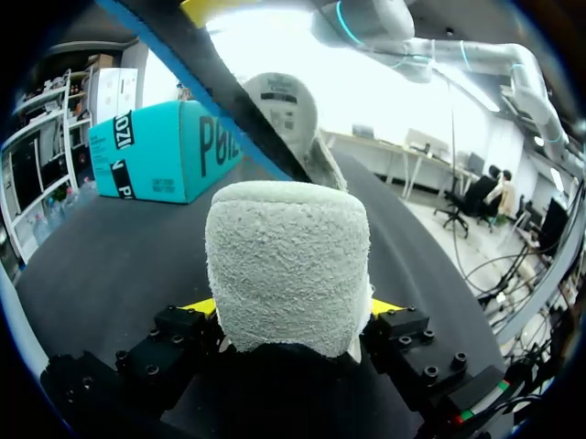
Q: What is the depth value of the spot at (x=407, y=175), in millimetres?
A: 2659 millimetres
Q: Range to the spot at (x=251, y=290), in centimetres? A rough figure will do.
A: 6 centimetres
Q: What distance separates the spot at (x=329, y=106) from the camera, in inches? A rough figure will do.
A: 99 inches
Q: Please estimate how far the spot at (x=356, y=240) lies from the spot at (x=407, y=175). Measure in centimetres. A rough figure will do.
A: 327 centimetres
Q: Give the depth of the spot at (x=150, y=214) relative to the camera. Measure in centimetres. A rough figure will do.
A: 23 centimetres
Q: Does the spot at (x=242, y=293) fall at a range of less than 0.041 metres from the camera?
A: No
